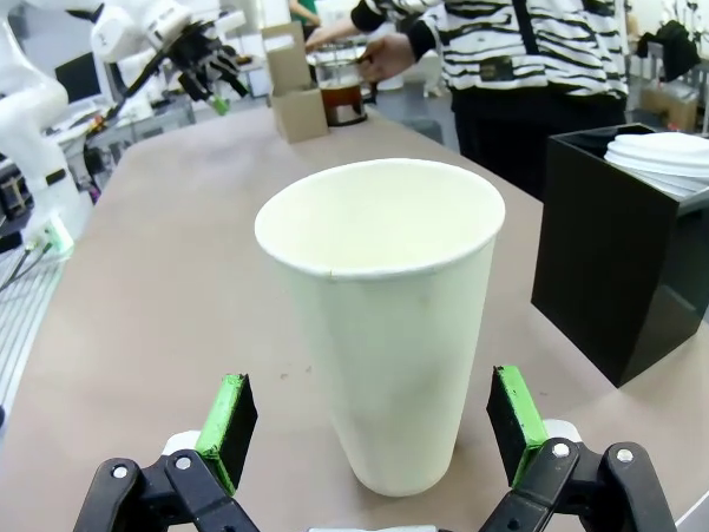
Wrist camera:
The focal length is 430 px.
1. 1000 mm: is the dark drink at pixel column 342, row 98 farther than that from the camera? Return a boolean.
False
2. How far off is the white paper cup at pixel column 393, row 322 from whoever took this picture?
It's 13.0 cm away.
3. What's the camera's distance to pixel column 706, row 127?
About 332.2 cm from the camera.
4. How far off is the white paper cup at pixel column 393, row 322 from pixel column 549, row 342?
It's about 21.7 cm.
